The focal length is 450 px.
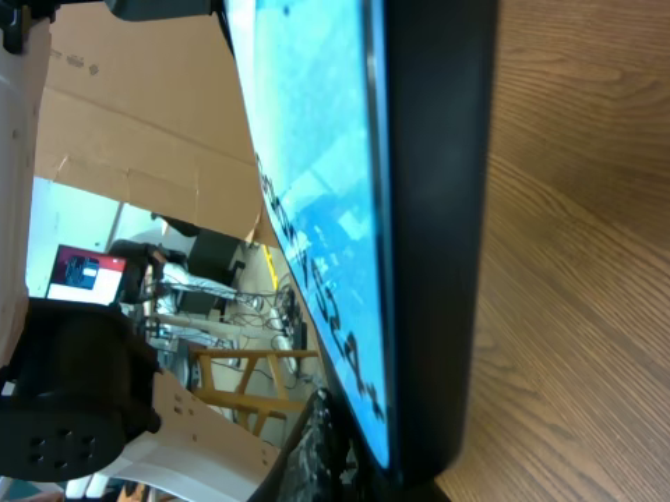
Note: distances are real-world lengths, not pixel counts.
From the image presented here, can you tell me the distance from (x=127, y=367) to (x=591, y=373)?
1.152 feet

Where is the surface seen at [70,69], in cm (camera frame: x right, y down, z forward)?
(-38.6, -26.7, 68.2)

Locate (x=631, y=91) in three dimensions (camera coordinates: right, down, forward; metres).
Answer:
(0.269, -0.145, 0.390)

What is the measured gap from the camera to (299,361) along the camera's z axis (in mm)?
2490

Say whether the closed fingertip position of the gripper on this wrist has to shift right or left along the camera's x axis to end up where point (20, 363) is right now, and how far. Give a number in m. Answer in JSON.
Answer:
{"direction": "left", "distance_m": 0.185}

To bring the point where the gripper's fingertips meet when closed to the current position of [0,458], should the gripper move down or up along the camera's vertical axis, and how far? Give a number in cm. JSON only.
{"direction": "down", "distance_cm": 7.7}

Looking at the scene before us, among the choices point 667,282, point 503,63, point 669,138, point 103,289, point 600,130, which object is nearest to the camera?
point 667,282

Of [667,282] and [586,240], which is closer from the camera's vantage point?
[667,282]

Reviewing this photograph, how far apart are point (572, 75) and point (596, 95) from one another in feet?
0.14

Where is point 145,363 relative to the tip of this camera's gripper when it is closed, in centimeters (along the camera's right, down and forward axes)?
(-13.8, 4.4, 23.1)

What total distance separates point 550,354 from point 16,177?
1.326ft

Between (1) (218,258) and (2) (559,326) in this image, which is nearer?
(2) (559,326)

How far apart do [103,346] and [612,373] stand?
0.37 metres

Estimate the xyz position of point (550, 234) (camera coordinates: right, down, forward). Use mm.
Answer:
(211, -16, 428)

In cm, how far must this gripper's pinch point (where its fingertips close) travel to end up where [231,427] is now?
31.3

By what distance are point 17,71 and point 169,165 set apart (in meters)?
0.63

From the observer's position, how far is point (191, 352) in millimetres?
2237

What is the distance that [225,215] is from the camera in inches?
34.26

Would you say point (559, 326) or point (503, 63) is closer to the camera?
point (559, 326)

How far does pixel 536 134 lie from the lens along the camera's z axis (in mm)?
474

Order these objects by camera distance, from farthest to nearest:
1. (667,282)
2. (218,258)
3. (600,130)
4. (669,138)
(218,258)
(600,130)
(669,138)
(667,282)

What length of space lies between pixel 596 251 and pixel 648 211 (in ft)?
0.17

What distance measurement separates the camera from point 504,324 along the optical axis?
1.475 feet

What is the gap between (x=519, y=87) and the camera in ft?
1.69

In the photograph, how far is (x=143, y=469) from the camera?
12.31 inches

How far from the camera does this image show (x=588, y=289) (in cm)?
38.0

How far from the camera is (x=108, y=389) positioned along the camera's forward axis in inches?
10.75
